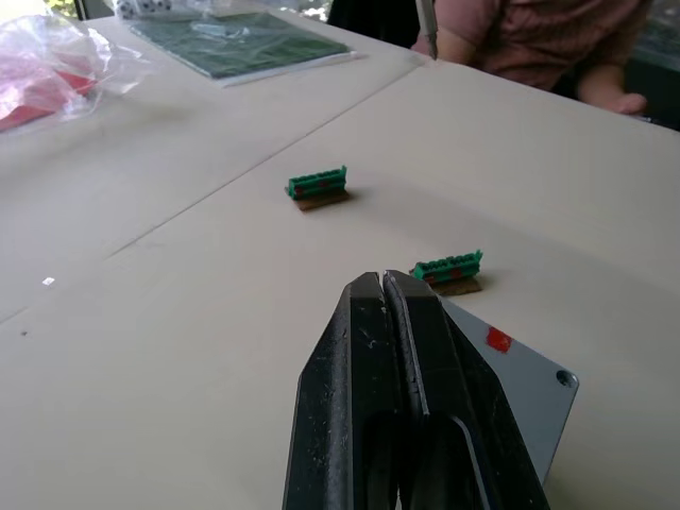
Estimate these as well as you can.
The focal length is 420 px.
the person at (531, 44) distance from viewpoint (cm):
81.4
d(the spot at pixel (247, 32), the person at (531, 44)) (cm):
57.5
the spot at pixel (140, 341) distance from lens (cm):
20.4
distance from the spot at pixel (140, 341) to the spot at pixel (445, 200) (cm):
24.2
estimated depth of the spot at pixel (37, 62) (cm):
35.4
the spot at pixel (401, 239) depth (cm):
29.3
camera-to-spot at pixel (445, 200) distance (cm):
33.7
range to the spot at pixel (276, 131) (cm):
38.5
